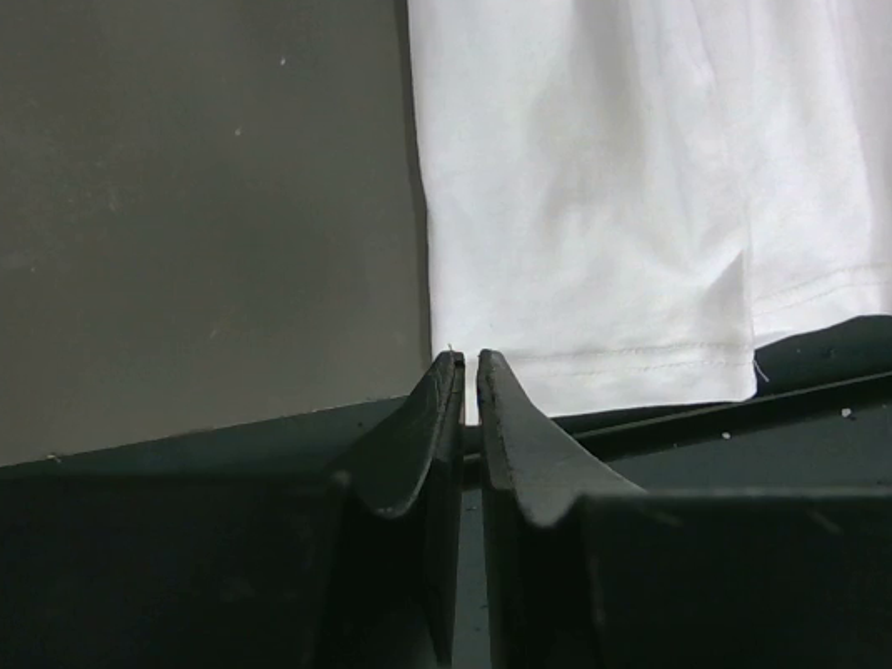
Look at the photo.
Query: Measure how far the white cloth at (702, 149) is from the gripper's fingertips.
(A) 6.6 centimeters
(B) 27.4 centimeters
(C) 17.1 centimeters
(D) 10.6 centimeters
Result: (D)
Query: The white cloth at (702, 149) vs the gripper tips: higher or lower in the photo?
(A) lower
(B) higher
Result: (B)
